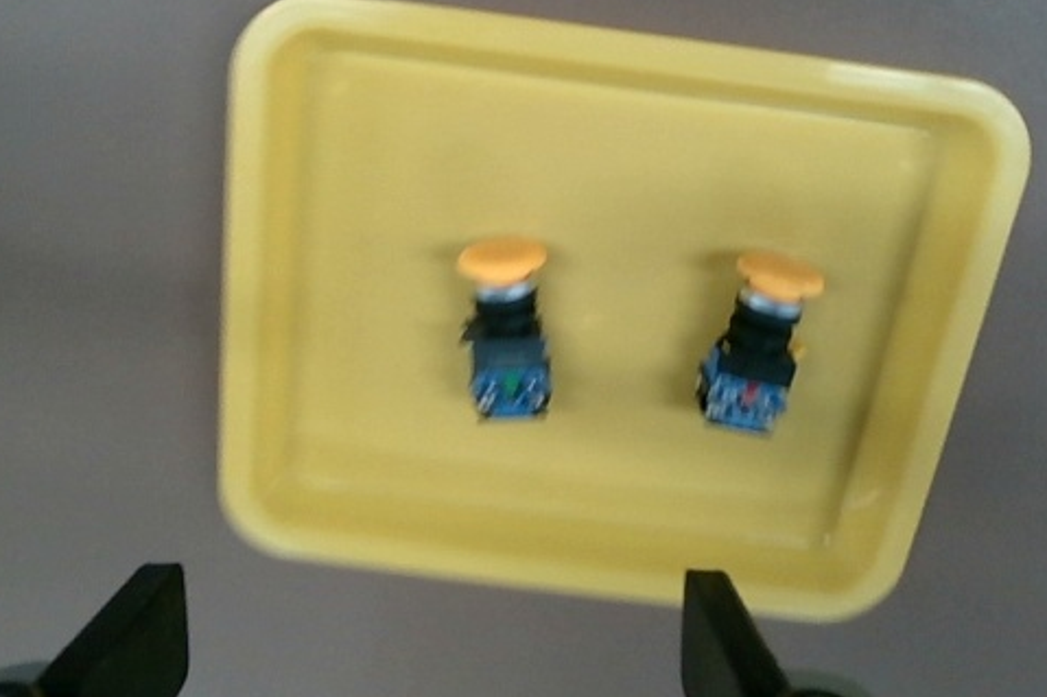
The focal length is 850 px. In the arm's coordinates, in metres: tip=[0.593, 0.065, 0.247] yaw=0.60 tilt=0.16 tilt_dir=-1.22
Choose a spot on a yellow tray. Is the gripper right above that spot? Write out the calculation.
Yellow tray: at (403, 132)
Spot straight below the gripper: (488, 291)
Error right in the image ~ -0.038 m
Error up in the image ~ 0.066 m
Image right, in the arm's axes = (cos(yaw), sin(yaw)) = (cos(0.60), sin(0.60)) = (0.825, 0.565)
Image up, in the arm's axes = (-sin(yaw), cos(yaw)) = (-0.565, 0.825)
Move = error right * image right + error up * image up = -0.038 * (0.825, 0.565) + 0.066 * (-0.565, 0.825) = (-0.069, 0.033) m
Goal = tip + move = (0.593, 0.065) + (-0.069, 0.033) = (0.524, 0.098) m
Length of the move = sqrt((-0.069)**2 + 0.033**2) = 0.076 m
Lined up (within 0.02 m)? 0.076 >= 0.02, so no
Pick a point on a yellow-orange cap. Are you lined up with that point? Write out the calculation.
Yellow-orange cap: at (497, 263)
Spot straight below the gripper: (488, 291)
Error right in the image ~ 0.004 m
Error up in the image ~ 0.013 m
Image right, in the arm's axes = (cos(yaw), sin(yaw)) = (cos(0.60), sin(0.60)) = (0.825, 0.565)
Image up, in the arm's axes = (-sin(yaw), cos(yaw)) = (-0.565, 0.825)
Move = error right * image right + error up * image up = 0.004 * (0.825, 0.565) + 0.013 * (-0.565, 0.825) = (-0.004, 0.013) m
Goal = tip + move = (0.593, 0.065) + (-0.004, 0.013) = (0.589, 0.078) m
Length of the move = sqrt((-0.004)**2 + 0.013**2) = 0.014 m
Lined up (within 0.02 m)? 0.014 < 0.02, so yes
